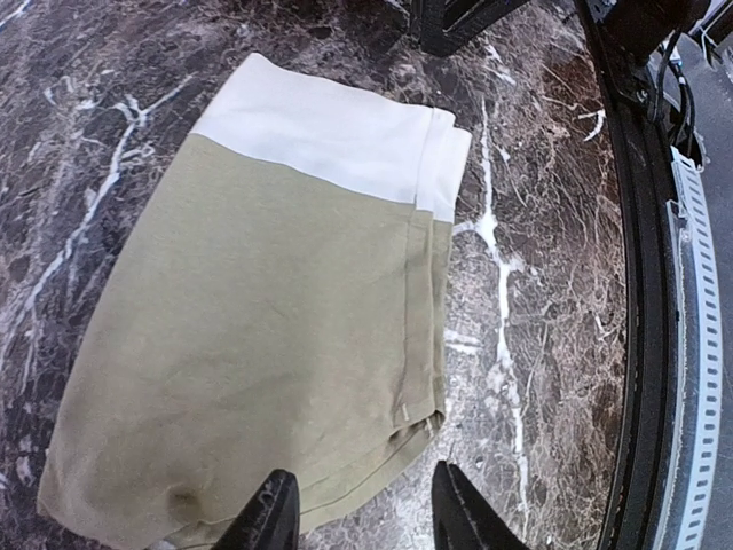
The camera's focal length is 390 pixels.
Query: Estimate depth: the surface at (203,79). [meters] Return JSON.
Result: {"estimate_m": 0.217}
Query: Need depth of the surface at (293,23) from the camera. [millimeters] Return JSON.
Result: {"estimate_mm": 242}
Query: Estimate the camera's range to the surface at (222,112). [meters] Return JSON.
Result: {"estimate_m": 0.205}
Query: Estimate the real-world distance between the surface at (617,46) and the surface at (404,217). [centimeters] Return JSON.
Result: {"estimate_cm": 32.7}
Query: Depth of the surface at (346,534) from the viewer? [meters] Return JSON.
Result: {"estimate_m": 0.158}
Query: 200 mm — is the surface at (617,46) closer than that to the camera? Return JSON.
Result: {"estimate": false}
